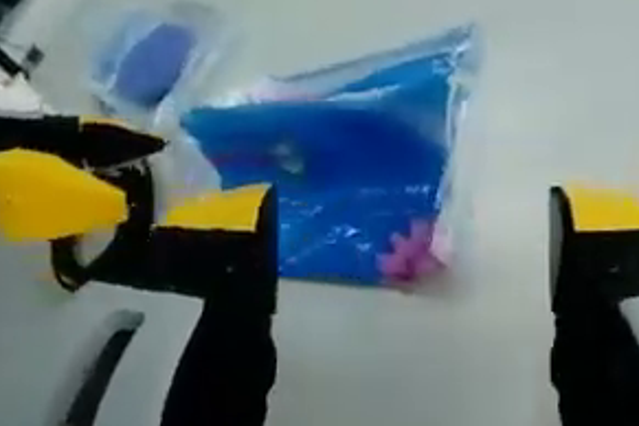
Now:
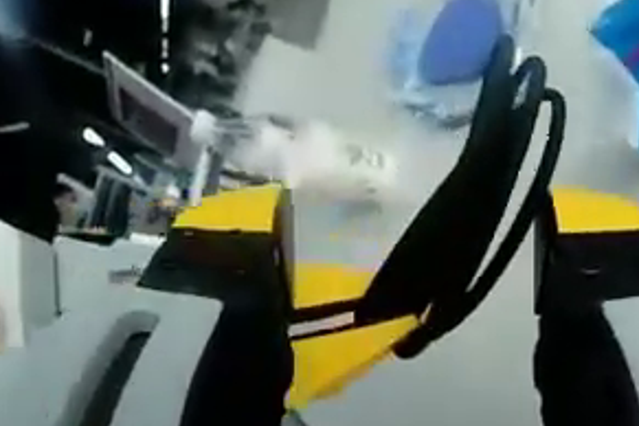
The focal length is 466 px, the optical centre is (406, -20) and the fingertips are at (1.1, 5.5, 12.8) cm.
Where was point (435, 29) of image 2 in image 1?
[141, 44]
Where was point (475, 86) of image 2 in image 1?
[140, 111]
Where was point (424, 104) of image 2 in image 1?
[109, 106]
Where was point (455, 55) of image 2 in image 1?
[139, 76]
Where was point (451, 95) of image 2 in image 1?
[127, 110]
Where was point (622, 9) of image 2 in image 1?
[211, 115]
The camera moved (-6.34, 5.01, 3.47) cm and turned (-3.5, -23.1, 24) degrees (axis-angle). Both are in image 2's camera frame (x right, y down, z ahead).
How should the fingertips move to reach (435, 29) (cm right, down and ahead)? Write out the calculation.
In image 1: (141, 44)
Lens distortion: too large to triangulate
Depth ≈ 39.4 cm
Right of the camera = (x - centre x) · depth / focal length = (435 - 406) · 39.4 / 466 = 2.5 cm
Down from the camera = (y - centre y) · depth / focal length = (29 - (-20)) · 39.4 / 466 = 4.1 cm
Offset = (right, down, depth) - fingertips = (2.5, 4.1, 39.4) - (1.1, 5.5, 12.8) = (1.4, -1.4, 26.6) cm
Between the fingers? no
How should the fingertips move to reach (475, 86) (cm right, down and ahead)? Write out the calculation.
In image 1: (140, 111)
Lens distortion: too large to triangulate
Depth ≈ 31.5 cm
Right of the camera ≈ 4.8 cm
Down from the camera ≈ 7.4 cm
Offset = (right, down, depth) - fingertips = (4.8, 7.4, 31.5) - (1.1, 5.5, 12.8) = (3.7, 1.9, 18.7) cm
Between the fingers? no
